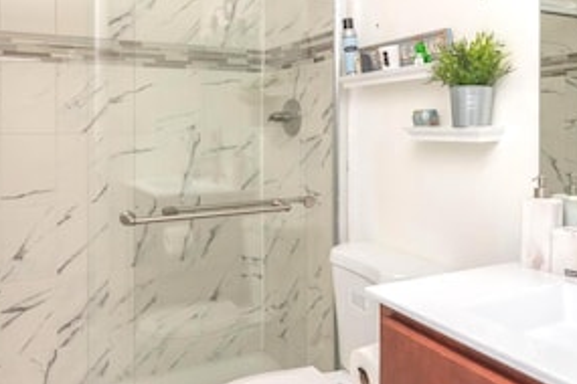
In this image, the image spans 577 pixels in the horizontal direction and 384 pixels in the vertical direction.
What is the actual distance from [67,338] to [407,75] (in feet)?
6.02

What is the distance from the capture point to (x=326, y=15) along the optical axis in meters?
2.11

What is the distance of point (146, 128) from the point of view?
1899 mm

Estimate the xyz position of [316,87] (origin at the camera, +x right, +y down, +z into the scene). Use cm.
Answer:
(12, -42, 215)

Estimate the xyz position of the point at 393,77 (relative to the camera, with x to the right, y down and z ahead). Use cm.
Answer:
(35, -38, 173)

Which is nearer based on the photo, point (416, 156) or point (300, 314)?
point (416, 156)

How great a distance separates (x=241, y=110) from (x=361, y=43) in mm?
529

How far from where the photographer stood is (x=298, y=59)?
2135 millimetres

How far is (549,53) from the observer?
52.2 inches

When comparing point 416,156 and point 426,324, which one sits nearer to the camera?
point 426,324

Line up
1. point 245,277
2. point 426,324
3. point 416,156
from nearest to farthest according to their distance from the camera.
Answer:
point 426,324
point 416,156
point 245,277

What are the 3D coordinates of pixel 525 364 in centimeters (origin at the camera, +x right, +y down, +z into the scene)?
(35, 25, 78)

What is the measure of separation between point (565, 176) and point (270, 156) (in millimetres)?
1118

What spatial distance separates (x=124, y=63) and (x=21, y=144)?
2.42 feet

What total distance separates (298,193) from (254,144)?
27 cm

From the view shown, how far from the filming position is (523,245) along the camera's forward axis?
1.27 meters

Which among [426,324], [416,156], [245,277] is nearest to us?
[426,324]

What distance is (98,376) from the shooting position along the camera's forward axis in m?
2.17

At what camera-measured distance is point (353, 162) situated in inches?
83.4

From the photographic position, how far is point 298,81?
84.6 inches

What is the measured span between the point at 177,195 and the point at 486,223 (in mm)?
1071

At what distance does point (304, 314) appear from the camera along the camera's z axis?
2.21 m

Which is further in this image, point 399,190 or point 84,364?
point 84,364
